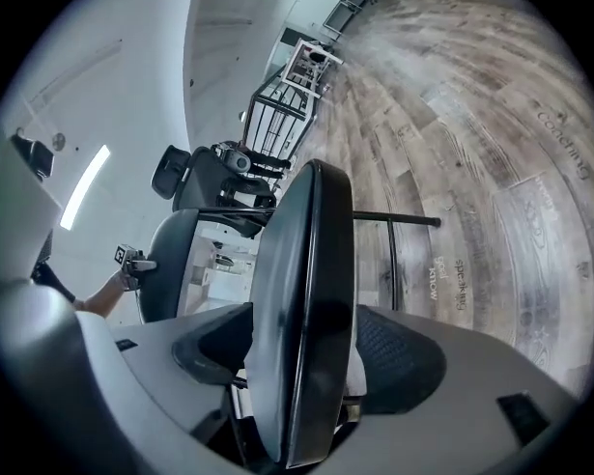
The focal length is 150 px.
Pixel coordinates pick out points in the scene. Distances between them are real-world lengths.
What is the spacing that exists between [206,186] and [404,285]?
1.206 m

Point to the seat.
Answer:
(302, 304)

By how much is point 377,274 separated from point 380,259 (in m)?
0.060

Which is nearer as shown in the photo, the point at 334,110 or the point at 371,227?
the point at 371,227

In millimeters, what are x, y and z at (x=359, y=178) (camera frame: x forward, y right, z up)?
(690, 328, 311)

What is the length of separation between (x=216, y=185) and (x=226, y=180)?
9.0 centimetres

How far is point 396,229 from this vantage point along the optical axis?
0.452 metres

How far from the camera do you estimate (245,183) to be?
3.542ft

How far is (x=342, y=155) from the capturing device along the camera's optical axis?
2.945ft

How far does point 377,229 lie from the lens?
21.41 inches

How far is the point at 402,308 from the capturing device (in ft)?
1.202

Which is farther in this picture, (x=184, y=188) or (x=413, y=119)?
(x=184, y=188)

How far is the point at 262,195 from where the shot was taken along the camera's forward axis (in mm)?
1097

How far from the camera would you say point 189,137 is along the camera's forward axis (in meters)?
2.268

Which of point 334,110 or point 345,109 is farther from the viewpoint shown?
point 334,110

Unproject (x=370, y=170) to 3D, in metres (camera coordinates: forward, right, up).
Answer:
(0.625, 0.359, 0.329)

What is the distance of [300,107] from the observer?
213.0 cm

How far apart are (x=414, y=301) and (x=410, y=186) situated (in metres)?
0.384
